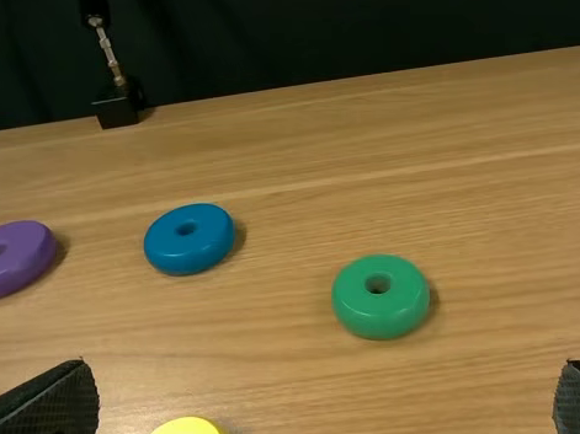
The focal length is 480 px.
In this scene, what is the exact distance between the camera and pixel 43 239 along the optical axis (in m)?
0.385

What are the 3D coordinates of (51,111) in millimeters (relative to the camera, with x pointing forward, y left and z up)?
(766, 371, 166)

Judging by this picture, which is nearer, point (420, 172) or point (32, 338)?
point (32, 338)

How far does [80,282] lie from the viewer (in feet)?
1.198

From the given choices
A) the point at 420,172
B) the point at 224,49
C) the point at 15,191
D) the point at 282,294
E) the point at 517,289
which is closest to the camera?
the point at 517,289

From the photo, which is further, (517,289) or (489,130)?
(489,130)

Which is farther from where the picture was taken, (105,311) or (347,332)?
(105,311)

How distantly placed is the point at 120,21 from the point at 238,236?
18.82 inches

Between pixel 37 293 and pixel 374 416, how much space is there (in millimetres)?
264

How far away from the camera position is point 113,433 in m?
0.258

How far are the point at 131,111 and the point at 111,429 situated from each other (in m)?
0.412

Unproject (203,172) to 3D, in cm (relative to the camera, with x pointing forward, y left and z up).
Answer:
(46.5, 8.2, 4.3)

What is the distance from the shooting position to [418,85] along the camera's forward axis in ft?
1.790

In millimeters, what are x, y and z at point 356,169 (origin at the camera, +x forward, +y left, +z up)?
(424, -60, 43)

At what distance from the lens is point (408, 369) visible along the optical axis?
25.6 cm

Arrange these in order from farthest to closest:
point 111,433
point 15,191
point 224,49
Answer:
point 224,49, point 15,191, point 111,433

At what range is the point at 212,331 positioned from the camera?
30.3 centimetres

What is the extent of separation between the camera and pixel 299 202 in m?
0.400

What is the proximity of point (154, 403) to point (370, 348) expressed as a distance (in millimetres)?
123

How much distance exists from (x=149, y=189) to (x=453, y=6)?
1.536 ft

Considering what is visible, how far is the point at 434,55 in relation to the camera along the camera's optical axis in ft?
2.189

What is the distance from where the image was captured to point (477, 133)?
439mm

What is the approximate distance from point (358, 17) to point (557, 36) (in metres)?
0.276
